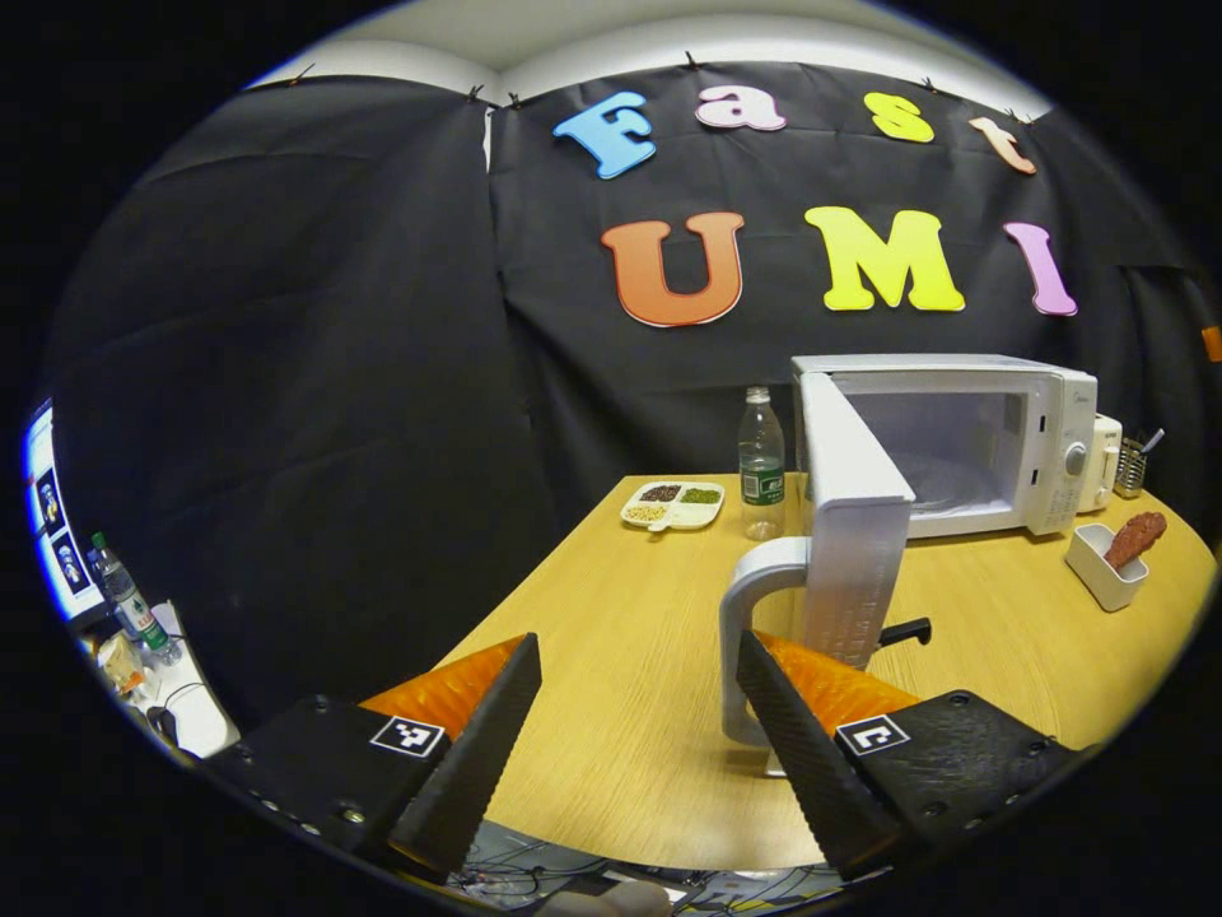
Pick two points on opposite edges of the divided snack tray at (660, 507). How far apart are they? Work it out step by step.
Real span ≈ 15.1 cm
Opposite edges: (625, 505), (722, 505)
Span in pixels = 722 - 625 = 97 px
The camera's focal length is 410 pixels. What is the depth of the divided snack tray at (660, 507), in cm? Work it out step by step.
Distance = focal length · real span / span in pixels = 410 · 15.1 / 97 = 63.8 cm
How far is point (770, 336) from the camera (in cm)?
75.4
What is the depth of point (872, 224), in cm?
63.9
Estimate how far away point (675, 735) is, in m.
0.231
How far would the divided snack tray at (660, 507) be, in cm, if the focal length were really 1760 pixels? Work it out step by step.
Distance = focal length · real span / span in pixels = 1760 · 15.1 / 97 = 274.0 cm
